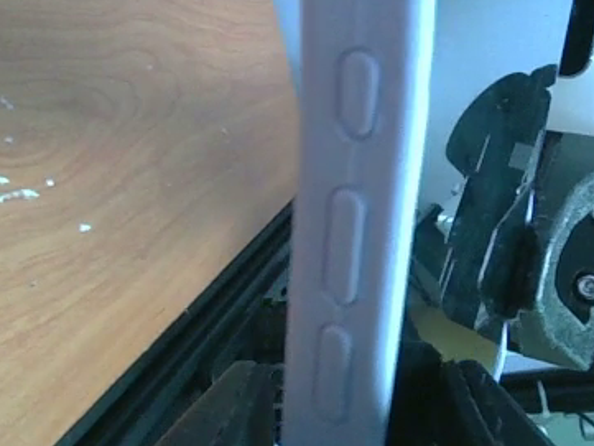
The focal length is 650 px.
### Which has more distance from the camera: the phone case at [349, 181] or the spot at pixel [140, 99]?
the spot at pixel [140, 99]

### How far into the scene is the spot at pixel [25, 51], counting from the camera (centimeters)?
30 cm

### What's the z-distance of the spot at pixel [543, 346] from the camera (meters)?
0.14 m

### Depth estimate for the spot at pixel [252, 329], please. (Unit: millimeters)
481 mm

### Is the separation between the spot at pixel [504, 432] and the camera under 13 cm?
yep

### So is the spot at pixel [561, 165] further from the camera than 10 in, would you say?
nope

